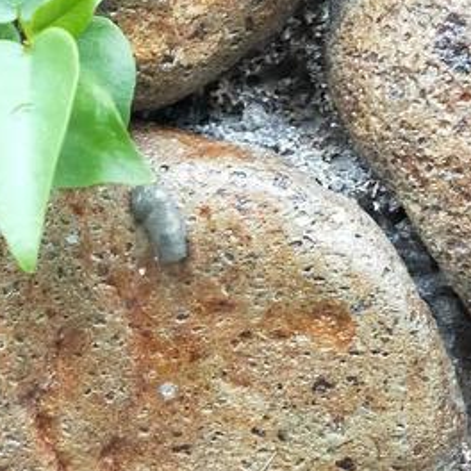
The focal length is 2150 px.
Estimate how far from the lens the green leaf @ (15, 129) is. 53.6 centimeters
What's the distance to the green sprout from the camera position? 54.9 centimeters
